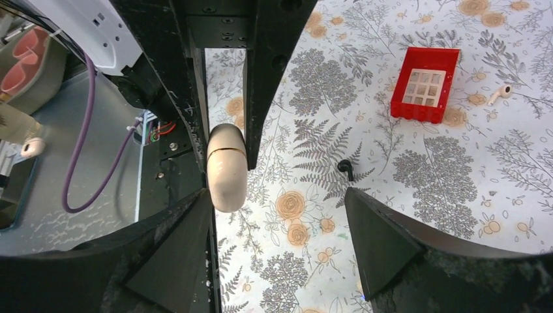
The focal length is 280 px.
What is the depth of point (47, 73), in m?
0.697
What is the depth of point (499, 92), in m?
0.349
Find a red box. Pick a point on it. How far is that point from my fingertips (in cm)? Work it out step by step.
Where the fingertips would meet: at (277, 194), depth ~ 14.9 cm
Red box: at (434, 59), depth ~ 38.5 cm
Ahead = object depth - fingertip depth = 38.5 - 14.9 = 23.6 cm
Right of the fingertips ~ 21.5 cm
Down from the fingertips ~ -15.7 cm
Total distance = sqrt(ahead**2 + right**2 + down**2) = sqrt(23.6**2 + 21.5**2 + (-15.7)**2) = 35.6 cm
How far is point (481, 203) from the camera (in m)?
0.307
